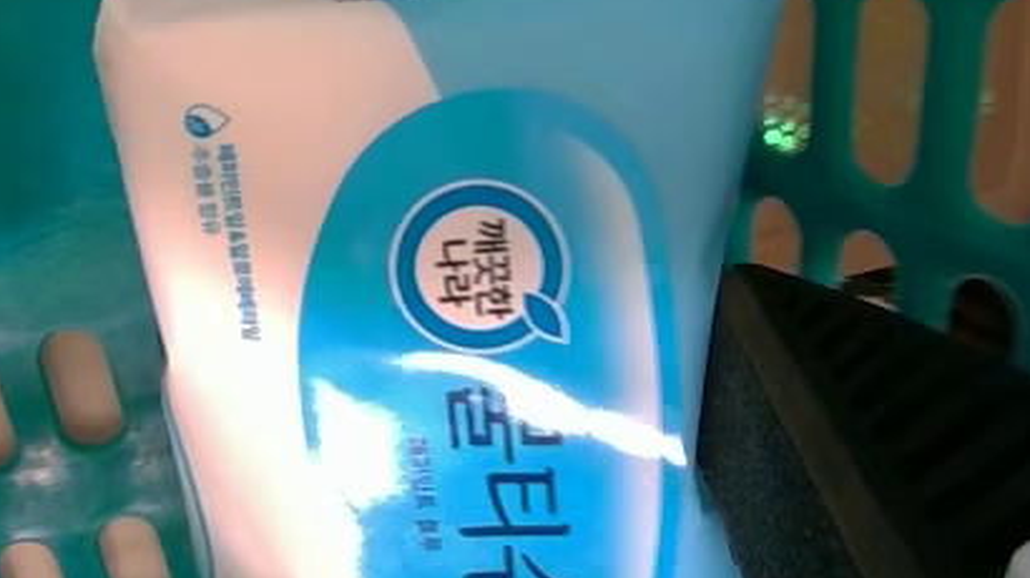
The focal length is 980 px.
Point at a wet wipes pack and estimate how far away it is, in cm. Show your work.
Location: (433, 79)
Endpoints: (147, 273), (722, 244)
Size in the image = sqrt((722 - 147)^2 + (273 - 244)^2) = 576 px
Actual size: about 6.6 cm
Distance from the camera = focal length * actual size / size in the image = 980 * 6.6 / 576 = 11.2 cm
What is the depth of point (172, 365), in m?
0.12
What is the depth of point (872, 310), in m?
0.10
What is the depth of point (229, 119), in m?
0.11
